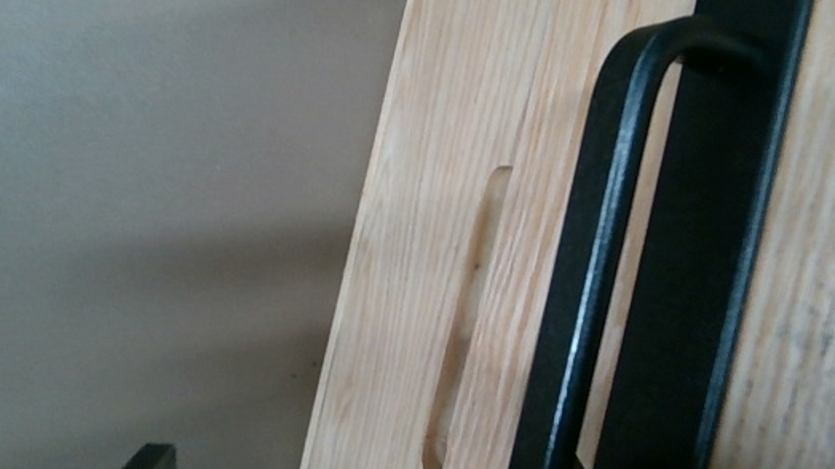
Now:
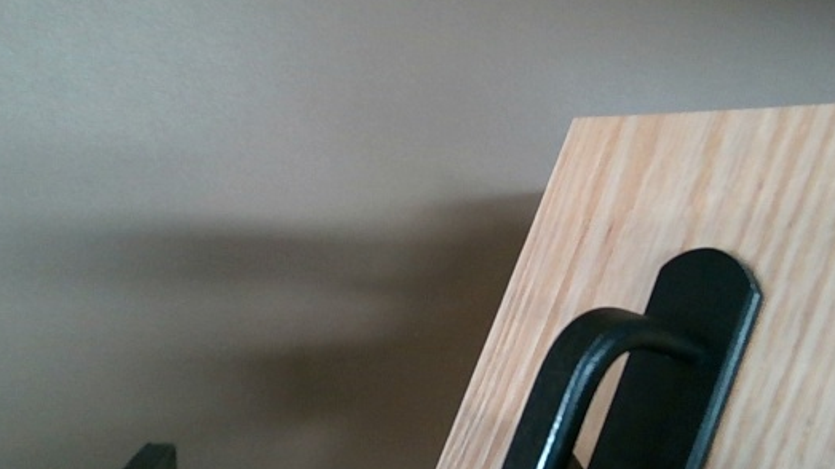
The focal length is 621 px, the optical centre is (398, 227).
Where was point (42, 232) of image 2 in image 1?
out of view
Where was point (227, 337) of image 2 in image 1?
out of view
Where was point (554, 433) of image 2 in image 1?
moved
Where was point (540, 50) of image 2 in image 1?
out of view
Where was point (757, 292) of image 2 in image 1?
moved
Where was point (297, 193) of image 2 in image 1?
[27, 11]
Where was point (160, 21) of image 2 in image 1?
out of view
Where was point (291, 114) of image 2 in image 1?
out of view
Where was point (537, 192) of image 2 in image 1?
out of view
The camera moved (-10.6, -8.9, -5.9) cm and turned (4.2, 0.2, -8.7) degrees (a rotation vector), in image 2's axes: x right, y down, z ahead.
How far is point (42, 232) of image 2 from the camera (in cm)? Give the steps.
Match in image 1: out of view, so can't triangulate
Depth ≈ 32.0 cm
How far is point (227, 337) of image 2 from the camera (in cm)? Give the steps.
Match in image 1: out of view, so can't triangulate
Depth ≈ 36.2 cm
